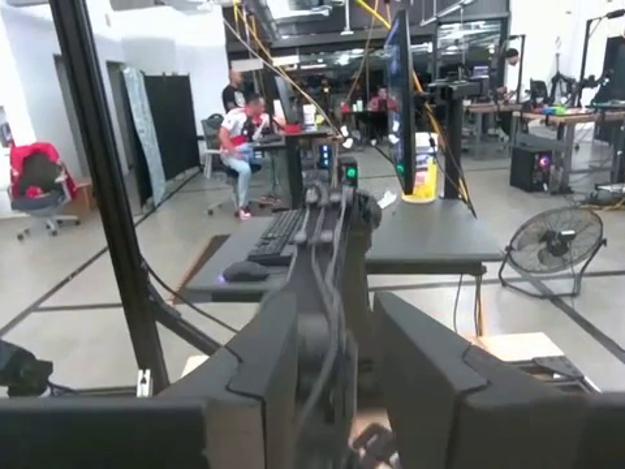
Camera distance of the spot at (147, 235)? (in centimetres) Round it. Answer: Around 484 cm
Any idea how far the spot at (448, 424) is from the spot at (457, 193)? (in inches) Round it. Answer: Around 57 in
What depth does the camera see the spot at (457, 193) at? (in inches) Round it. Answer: Around 57 in
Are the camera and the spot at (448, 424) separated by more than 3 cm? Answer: Yes
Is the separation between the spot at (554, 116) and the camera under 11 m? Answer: Yes
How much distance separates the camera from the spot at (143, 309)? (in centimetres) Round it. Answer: Around 67 cm
